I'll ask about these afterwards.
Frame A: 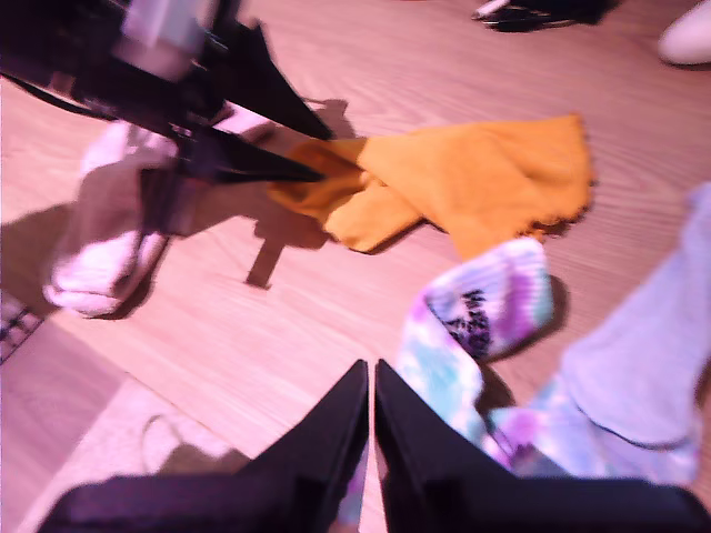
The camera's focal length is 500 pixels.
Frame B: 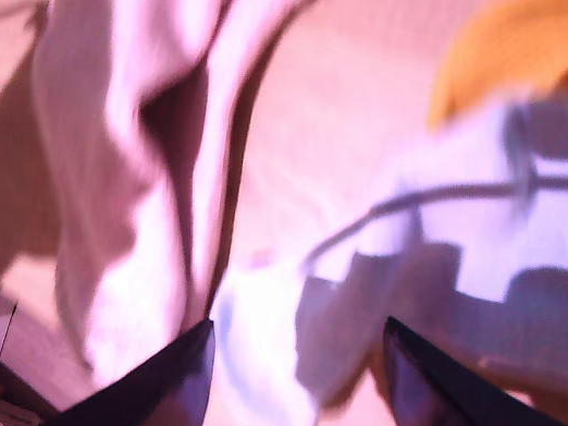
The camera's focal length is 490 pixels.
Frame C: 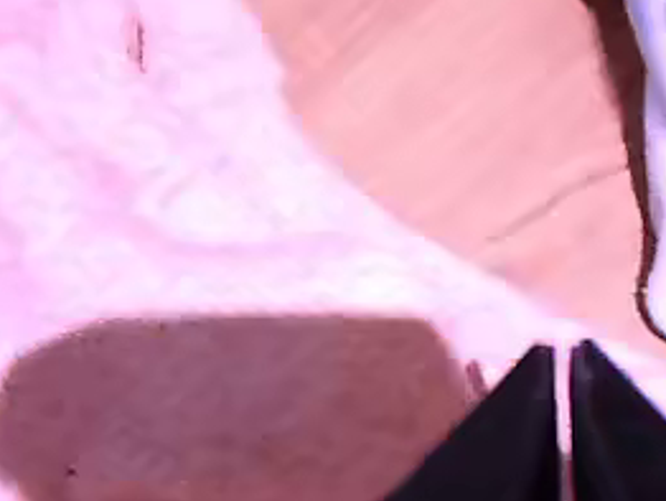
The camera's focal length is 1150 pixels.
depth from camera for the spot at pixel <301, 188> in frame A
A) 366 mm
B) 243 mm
A) 366 mm
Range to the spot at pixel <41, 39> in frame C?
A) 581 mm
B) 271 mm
B) 271 mm
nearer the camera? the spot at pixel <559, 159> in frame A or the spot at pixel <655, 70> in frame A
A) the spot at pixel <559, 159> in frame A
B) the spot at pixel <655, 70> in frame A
A) the spot at pixel <559, 159> in frame A
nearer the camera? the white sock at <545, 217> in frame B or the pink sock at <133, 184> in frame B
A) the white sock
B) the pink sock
A) the white sock
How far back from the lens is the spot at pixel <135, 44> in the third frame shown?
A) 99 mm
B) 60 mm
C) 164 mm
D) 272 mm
D) 272 mm
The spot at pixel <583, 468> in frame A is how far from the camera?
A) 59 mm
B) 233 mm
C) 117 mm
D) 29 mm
B) 233 mm
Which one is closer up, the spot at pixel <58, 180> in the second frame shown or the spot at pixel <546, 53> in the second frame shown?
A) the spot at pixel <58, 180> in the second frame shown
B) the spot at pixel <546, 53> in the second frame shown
B) the spot at pixel <546, 53> in the second frame shown
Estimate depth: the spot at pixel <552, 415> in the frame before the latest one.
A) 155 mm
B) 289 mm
A) 155 mm
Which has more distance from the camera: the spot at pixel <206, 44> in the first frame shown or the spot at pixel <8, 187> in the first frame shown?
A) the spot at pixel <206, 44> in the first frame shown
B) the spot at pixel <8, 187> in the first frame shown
B) the spot at pixel <8, 187> in the first frame shown
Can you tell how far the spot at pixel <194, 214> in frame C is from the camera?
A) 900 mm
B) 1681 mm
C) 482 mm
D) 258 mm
D) 258 mm
